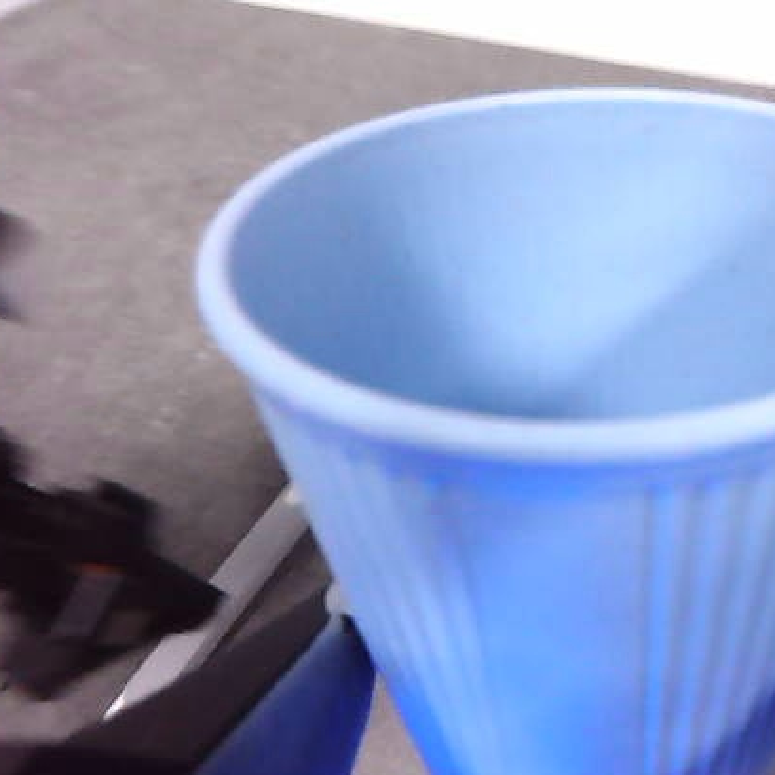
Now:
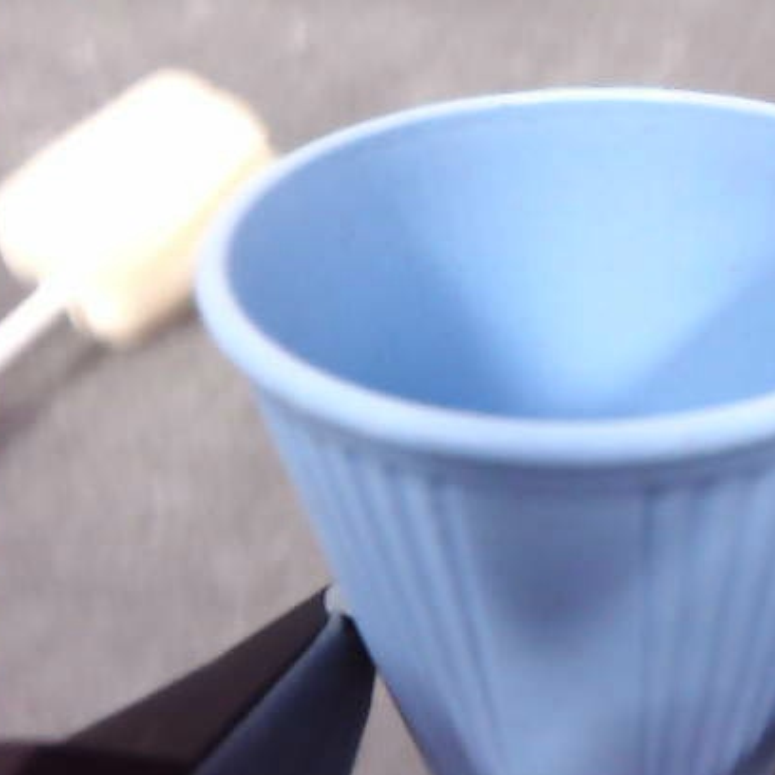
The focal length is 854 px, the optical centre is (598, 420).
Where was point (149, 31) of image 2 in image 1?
hidden
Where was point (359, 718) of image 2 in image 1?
on the gripper
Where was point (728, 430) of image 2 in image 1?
moved
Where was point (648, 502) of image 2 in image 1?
moved
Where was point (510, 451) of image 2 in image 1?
moved
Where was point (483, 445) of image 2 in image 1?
moved
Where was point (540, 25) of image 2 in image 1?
hidden
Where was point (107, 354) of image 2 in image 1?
hidden
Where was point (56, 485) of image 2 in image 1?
hidden
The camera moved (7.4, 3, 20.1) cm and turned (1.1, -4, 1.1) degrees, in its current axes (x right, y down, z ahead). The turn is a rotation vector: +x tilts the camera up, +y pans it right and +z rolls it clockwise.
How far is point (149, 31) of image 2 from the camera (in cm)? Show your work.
Match in image 1: hidden, so can't triangulate
Depth by eye ≈ 43.2 cm
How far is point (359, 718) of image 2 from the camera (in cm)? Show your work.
Match in image 1: it moves with the camera, so can't triangulate
Depth by eye ≈ 11.6 cm
